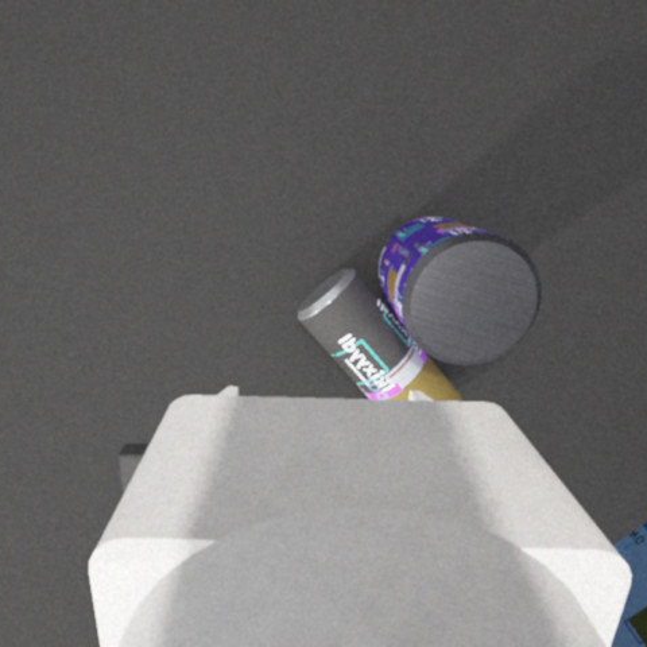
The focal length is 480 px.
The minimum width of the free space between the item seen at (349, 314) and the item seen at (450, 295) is 0.4 cm.
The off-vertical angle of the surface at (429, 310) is 90 degrees.
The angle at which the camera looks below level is 73 degrees.
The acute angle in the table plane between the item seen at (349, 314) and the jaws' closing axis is 48 degrees.
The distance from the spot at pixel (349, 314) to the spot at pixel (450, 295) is 8.0 cm.
